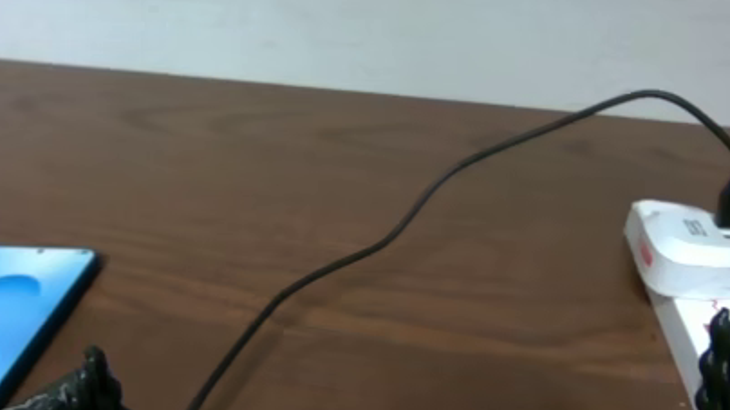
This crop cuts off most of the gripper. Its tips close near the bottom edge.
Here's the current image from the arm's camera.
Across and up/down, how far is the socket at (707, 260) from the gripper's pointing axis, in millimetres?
right: 168; down: 97

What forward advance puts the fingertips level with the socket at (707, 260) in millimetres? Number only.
200

